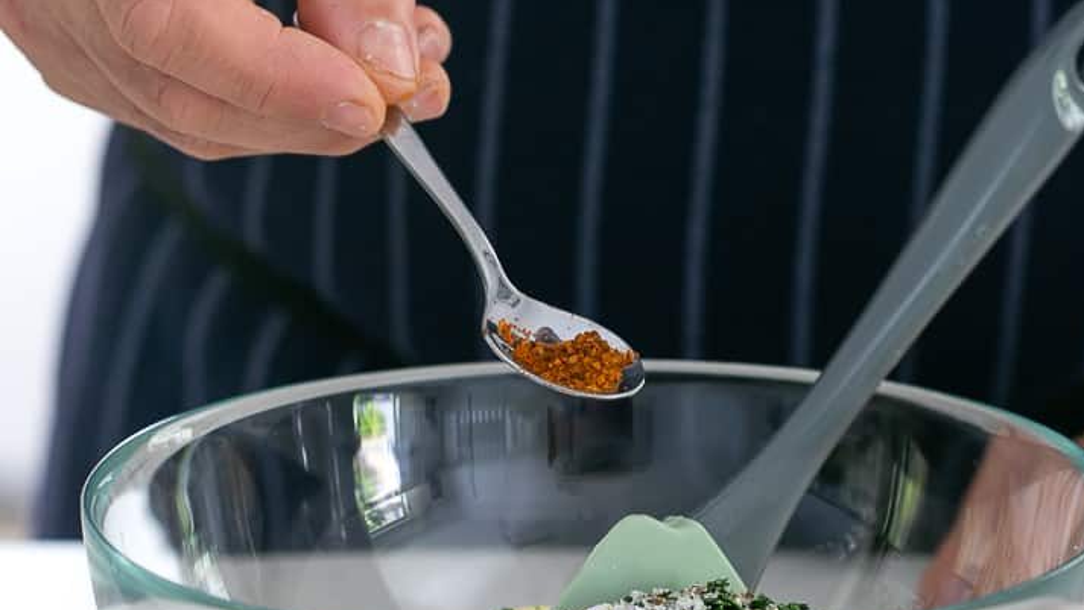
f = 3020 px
Q: Can you tell how far the cayenne pepper located at 569,358 is from the camera?
A: 65 cm
B: 124 cm
A: A
Q: Estimate the camera's range to the point at 573,162.
A: 53 cm
B: 86 cm
A: B
Q: Depth of the point at 704,276 from the viewer?
A: 87 cm
B: 20 cm
C: 42 cm
A: A
Q: Depth to the point at 528,116, please.
A: 157 cm
B: 86 cm
C: 47 cm
D: 26 cm
A: B
